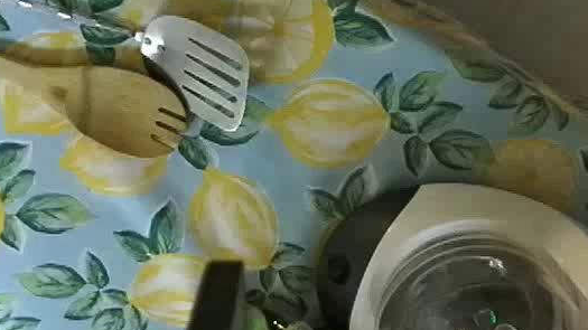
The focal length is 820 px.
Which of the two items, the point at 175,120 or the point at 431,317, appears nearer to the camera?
the point at 431,317

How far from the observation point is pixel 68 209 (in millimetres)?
649

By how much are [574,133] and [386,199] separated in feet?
0.51

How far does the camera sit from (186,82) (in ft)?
1.98

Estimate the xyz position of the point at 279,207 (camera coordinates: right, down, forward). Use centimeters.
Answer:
(-1.1, 3.4, 65.2)

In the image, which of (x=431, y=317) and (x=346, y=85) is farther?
(x=346, y=85)

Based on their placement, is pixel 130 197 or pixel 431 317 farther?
pixel 130 197

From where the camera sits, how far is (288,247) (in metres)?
0.66

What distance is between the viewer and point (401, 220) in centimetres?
62.2

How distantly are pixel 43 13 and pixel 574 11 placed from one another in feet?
3.42

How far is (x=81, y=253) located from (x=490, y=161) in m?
0.33

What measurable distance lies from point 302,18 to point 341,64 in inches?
1.75

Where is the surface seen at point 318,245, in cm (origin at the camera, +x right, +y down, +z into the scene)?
(2.0, 6.6, 66.3)

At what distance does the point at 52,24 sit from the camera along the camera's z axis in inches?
23.67

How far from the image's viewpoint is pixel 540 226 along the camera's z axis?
24.29 inches

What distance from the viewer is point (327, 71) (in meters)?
0.62

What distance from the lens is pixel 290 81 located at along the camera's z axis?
0.62 metres

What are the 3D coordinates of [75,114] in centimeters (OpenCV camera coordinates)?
(-16.2, -3.7, 61.9)

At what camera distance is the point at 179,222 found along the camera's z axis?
654 mm

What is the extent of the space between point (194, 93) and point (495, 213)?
243 millimetres

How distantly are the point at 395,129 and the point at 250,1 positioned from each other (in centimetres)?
14.7
